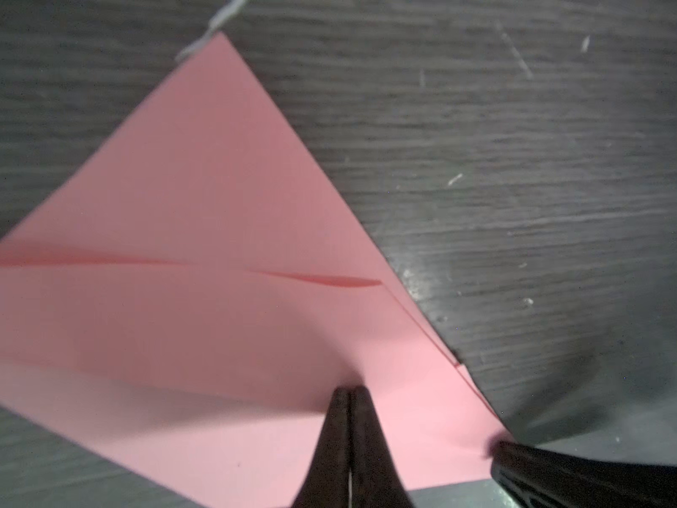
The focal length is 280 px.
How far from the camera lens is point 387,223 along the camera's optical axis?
0.076 meters

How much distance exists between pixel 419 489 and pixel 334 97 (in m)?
0.152

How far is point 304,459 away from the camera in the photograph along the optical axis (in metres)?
0.106

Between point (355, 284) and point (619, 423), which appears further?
point (619, 423)

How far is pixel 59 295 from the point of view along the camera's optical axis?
67mm

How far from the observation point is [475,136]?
2.78 inches

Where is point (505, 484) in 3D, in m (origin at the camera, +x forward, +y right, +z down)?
(0.120, 0.070, 0.090)

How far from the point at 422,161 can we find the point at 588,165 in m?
0.052

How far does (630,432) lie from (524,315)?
121 mm

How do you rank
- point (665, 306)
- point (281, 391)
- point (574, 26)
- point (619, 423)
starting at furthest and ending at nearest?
1. point (619, 423)
2. point (665, 306)
3. point (281, 391)
4. point (574, 26)

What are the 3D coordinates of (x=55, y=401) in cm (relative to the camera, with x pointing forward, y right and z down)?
(7.8, -7.4, 3.6)

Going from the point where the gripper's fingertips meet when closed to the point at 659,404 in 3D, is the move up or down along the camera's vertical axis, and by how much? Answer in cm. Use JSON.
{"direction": "down", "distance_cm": 2.5}

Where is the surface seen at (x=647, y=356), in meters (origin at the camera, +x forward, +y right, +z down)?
(0.124, 0.138, 0.043)

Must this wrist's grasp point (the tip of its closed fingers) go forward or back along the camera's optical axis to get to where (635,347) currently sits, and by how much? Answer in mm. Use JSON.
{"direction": "forward", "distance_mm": 24}

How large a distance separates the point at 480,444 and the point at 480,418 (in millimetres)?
16

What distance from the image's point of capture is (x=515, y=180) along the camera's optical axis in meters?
0.078

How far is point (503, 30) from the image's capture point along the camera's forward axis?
0.203 feet

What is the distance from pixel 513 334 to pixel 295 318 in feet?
0.260

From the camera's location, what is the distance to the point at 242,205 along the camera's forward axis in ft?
0.218

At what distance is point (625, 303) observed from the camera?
10.7 centimetres

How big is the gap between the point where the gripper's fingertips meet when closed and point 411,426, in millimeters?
32

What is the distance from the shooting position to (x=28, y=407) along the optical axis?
0.256 feet

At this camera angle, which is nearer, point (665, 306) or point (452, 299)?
point (452, 299)

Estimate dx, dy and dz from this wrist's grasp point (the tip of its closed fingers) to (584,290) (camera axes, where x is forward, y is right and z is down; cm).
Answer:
(0.4, 8.7, -3.5)

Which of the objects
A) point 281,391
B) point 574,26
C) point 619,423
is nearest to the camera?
point 574,26

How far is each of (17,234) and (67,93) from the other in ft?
0.098
